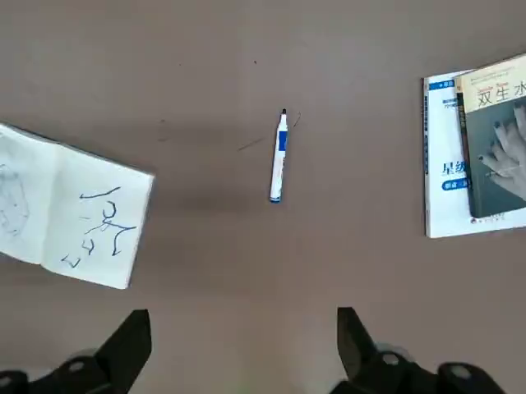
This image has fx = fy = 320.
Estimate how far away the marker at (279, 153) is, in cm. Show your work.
True span ≈ 13.8 cm
Endpoints: (274, 203), (284, 108)
Span in the image = √((284 − 274)² + (203 − 108)²) = 96 px
Distance from the camera = focal length × true span / span in the image = 320 × 13.8 / 96 = 46.0 cm
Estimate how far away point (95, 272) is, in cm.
52.7
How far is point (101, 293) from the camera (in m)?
0.549
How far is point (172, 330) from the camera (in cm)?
56.7
